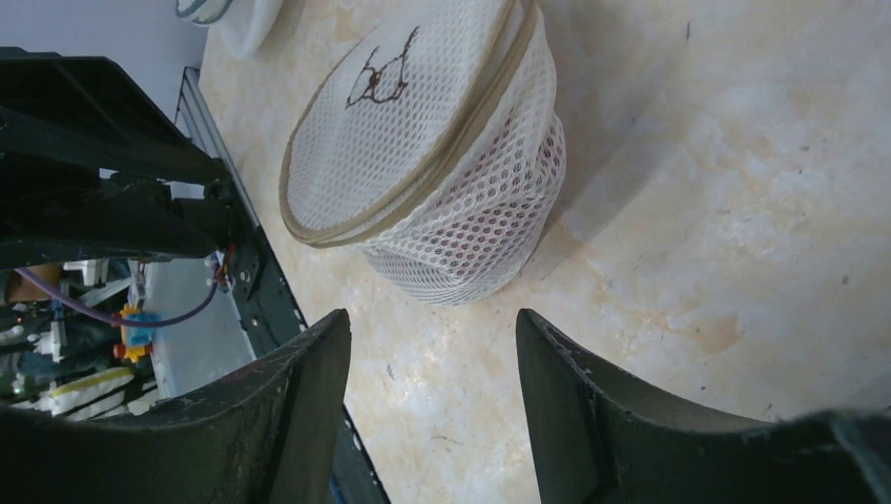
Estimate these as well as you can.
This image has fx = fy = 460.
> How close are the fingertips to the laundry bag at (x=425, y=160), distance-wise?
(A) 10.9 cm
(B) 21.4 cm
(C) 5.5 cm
(C)
